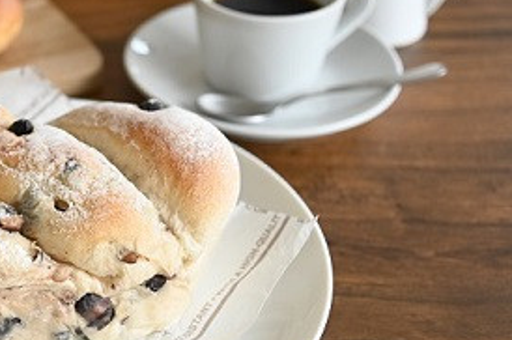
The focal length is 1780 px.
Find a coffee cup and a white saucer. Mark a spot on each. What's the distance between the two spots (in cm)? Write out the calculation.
Coffee cup: pixel (273, 19), depth ≈ 90.1 cm
White saucer: pixel (307, 118), depth ≈ 90.9 cm
Offset across the image ≈ 5.3 cm
Depth offset = 90.9 − 90.1 = 0.8 cm
Straight-line distance = √(offset across the image² + depth offset²) = √(5.3² + 0.8²) = 5.4 cm
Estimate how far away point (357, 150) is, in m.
0.901
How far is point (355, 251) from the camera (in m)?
0.829
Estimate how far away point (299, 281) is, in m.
0.777
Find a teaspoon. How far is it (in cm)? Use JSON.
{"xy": [270, 107], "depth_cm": 90.9}
